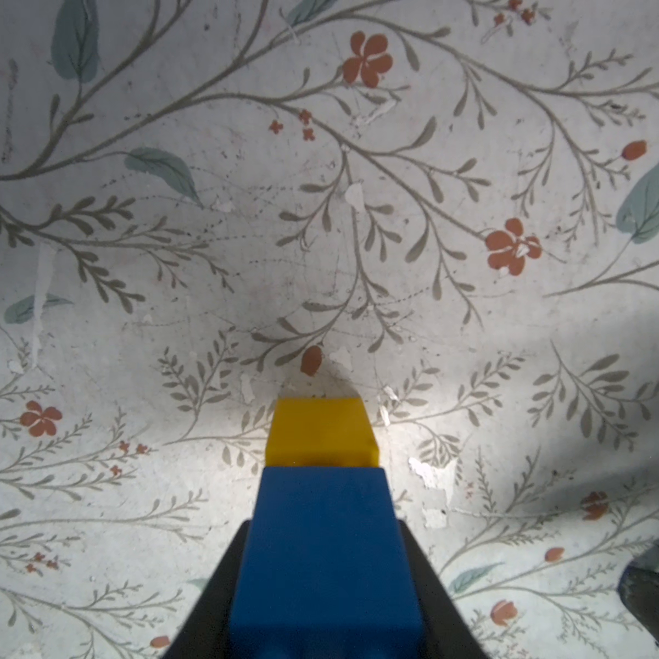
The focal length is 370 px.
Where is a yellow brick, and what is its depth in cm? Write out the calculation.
Position in the image: (322, 433)
Edges: (269, 432), (373, 432)
Size in the image = 373 - 269 = 104 px
Actual size ≈ 3.2 cm
Depth = focal length * actual size / size in the image = 370 * 3.2 / 104 = 11.4 cm
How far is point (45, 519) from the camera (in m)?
0.144
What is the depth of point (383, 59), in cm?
11.8
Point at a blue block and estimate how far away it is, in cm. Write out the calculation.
Position in the image: (325, 598)
Edges: (242, 562), (407, 562)
Size in the image = 407 - 242 = 165 px
Actual size ≈ 3.1 cm
Depth = focal length * actual size / size in the image = 370 * 3.1 / 165 = 7.0 cm
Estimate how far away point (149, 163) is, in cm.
12.2
